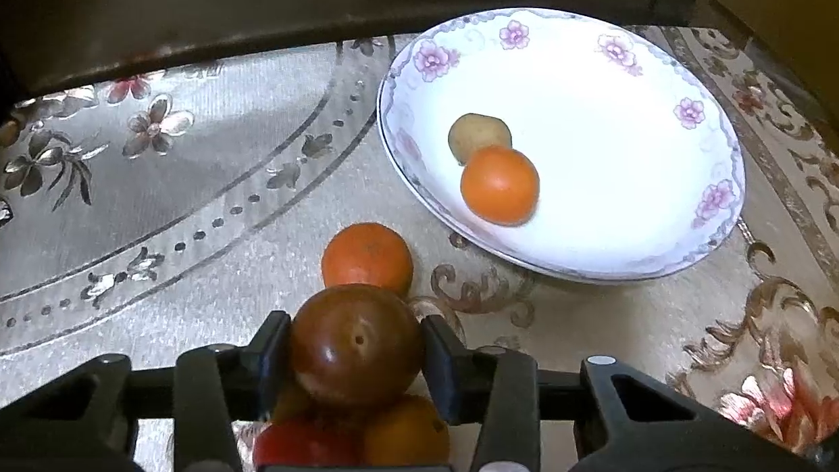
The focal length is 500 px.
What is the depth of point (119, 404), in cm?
7.7
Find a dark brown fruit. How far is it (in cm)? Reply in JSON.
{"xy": [356, 337], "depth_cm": 12.2}
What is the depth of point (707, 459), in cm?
5.2
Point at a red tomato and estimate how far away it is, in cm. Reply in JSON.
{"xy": [296, 441], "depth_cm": 14.0}
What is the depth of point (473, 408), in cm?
9.9
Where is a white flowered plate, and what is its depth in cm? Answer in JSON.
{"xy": [629, 143], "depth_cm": 23.2}
